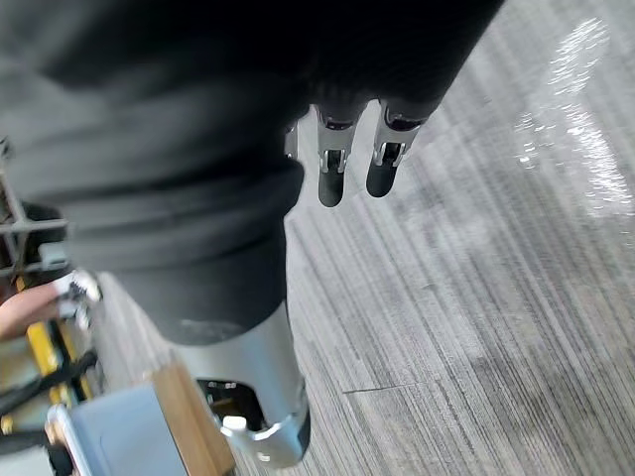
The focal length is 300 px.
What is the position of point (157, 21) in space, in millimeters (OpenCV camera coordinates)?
(-21, -31, 41)

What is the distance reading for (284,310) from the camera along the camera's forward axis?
0.297ft

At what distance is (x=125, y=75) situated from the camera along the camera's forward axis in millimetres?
45

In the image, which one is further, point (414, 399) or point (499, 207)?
point (414, 399)

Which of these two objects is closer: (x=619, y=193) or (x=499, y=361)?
(x=619, y=193)

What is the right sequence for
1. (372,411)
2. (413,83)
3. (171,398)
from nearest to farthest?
(413,83) < (372,411) < (171,398)

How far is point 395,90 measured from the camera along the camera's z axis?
0.071 meters

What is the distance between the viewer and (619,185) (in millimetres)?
455

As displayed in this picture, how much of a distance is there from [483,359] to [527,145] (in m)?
0.418

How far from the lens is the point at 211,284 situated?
7.1 centimetres

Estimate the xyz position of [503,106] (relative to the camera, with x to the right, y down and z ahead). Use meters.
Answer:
(0.342, -0.253, 0.526)

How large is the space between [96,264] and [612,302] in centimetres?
69.1

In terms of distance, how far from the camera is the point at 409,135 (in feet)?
0.450

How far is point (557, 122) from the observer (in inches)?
19.21

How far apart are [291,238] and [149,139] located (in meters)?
0.787

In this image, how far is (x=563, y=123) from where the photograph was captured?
48.4 cm

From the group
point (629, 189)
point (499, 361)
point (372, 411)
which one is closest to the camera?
point (629, 189)

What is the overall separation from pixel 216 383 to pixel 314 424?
3.069ft

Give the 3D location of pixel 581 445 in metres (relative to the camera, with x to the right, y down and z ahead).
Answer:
(0.498, 0.359, 0.534)

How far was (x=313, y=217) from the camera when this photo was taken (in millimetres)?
784

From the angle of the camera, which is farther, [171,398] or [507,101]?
[171,398]

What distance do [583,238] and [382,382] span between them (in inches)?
19.85

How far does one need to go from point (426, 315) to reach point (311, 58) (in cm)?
68.6
